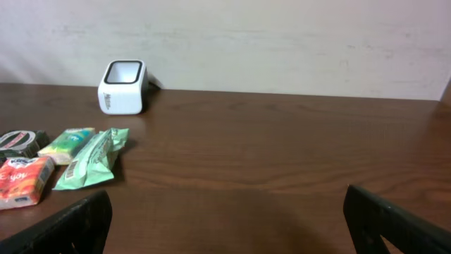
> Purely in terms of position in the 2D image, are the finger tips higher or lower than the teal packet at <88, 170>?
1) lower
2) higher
1
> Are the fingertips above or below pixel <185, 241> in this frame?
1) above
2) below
1
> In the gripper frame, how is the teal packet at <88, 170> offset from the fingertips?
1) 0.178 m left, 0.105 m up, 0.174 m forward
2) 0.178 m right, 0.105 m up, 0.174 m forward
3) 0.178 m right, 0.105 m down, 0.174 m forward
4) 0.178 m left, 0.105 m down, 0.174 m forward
4
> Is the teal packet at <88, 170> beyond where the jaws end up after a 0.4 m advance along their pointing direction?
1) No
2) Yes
1
